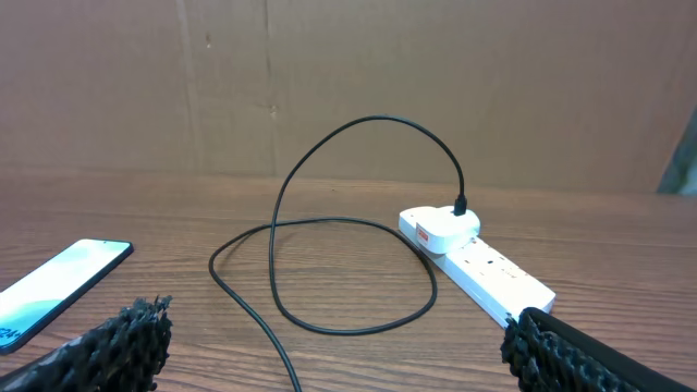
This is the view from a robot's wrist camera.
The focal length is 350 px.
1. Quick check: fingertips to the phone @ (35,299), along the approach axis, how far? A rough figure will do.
8 inches
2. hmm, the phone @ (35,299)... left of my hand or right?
left
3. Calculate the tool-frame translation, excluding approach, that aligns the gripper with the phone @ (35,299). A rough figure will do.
left by 12 inches, then down by 7 inches
